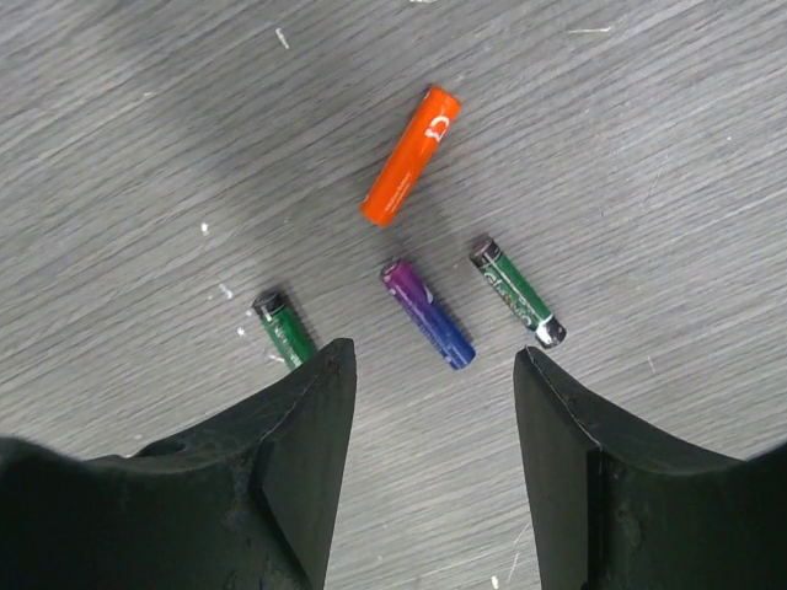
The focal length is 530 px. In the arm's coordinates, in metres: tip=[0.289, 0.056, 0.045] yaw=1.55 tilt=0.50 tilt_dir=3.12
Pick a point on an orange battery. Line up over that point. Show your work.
Orange battery: at (439, 107)
Where the gripper would land: (435, 314)
Error right in the picture ≈ 0.001 m
Error up in the picture ≈ 0.065 m
Picture right, in the arm's axes = (cos(yaw), sin(yaw)) = (cos(1.55), sin(1.55)) = (0.021, 1.000)
Picture up, in the arm's axes = (-sin(yaw), cos(yaw)) = (-1.000, 0.021)
Move = error right × picture right + error up × picture up = 0.001 × (0.021, 1.000) + 0.065 × (-1.000, 0.021) = (-0.065, 0.002) m
New position = tip + move = (0.289, 0.056) + (-0.065, 0.002) = (0.224, 0.058) m
Distance to move = √((-0.065)² + 0.002²) = 0.065 m
Lined up already (within 0.02 m)? 0.065 ≥ 0.02, so no
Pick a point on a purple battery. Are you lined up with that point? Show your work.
Purple battery: at (403, 283)
Where the gripper would land: (435, 314)
Error right in the picture ≈ -0.010 m
Error up in the picture ≈ 0.012 m
Picture right, in the arm's axes = (cos(yaw), sin(yaw)) = (cos(1.55), sin(1.55)) = (0.021, 1.000)
Picture up, in the arm's axes = (-sin(yaw), cos(yaw)) = (-1.000, 0.021)
Move = error right × picture right + error up × picture up = -0.010 × (0.021, 1.000) + 0.012 × (-1.000, 0.021) = (-0.012, -0.010) m
New position = tip + move = (0.289, 0.056) + (-0.012, -0.010) = (0.277, 0.046) m
Distance to move = √((-0.012)² + (-0.010)²) = 0.016 m
Lined up (within 0.02 m)? 0.016 < 0.02, so yes
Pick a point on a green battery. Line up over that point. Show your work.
Green battery: at (493, 263)
Where the gripper would land: (435, 314)
Error right in the picture ≈ 0.018 m
Error up in the picture ≈ 0.018 m
Picture right, in the arm's axes = (cos(yaw), sin(yaw)) = (cos(1.55), sin(1.55)) = (0.021, 1.000)
Picture up, in the arm's axes = (-sin(yaw), cos(yaw)) = (-1.000, 0.021)
Move = error right × picture right + error up × picture up = 0.018 × (0.021, 1.000) + 0.018 × (-1.000, 0.021) = (-0.018, 0.018) m
New position = tip + move = (0.289, 0.056) + (-0.018, 0.018) = (0.271, 0.074) m
Distance to move = √((-0.018)² + 0.018²) = 0.025 m
Lined up already (within 0.02 m)? 0.025 ≥ 0.02, so no
